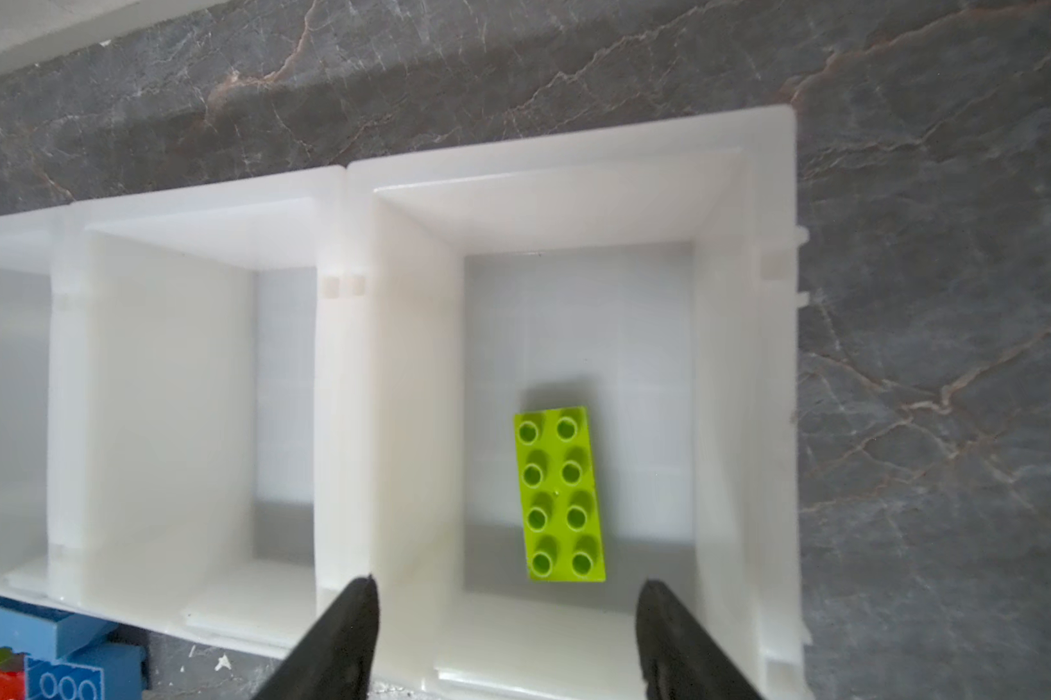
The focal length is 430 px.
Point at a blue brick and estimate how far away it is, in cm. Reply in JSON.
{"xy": [84, 691], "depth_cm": 24.0}
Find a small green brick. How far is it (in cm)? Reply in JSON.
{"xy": [559, 499], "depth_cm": 16.9}
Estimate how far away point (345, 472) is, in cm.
12.8
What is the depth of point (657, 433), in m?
0.177
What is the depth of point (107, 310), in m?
0.162
